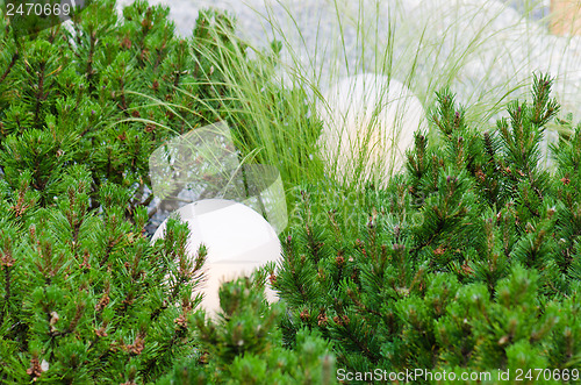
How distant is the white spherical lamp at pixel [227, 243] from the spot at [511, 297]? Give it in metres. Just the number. 0.791
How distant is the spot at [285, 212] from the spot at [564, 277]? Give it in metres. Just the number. 0.852
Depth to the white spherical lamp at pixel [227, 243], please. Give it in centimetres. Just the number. 172.9
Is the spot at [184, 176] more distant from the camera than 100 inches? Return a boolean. False
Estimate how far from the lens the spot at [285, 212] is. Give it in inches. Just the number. 80.2
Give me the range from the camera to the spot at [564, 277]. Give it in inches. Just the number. 52.9
